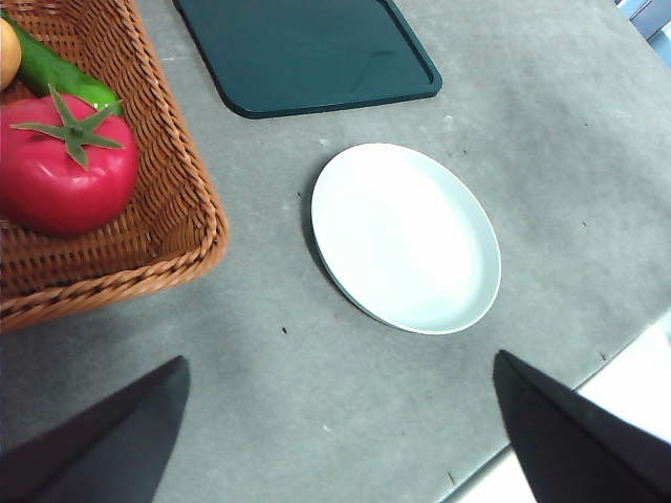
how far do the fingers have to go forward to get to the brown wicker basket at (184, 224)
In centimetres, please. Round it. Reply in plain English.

Along the gripper's pointing direction, the brown wicker basket lies ahead of the fingertips by 18 centimetres.

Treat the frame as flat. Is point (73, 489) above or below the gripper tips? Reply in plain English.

Point (73, 489) appears below the gripper tips in the frame.

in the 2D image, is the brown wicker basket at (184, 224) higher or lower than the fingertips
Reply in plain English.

In the 2D image, the brown wicker basket at (184, 224) appears higher than the fingertips.

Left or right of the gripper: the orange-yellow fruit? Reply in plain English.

The orange-yellow fruit is positioned to the gripper's left.

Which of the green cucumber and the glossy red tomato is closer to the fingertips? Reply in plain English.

Between the glossy red tomato and the green cucumber, the end effector is closest to the glossy red tomato.

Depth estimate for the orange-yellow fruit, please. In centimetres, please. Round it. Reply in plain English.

The estimated depth of the orange-yellow fruit from the camera is 30 centimetres.

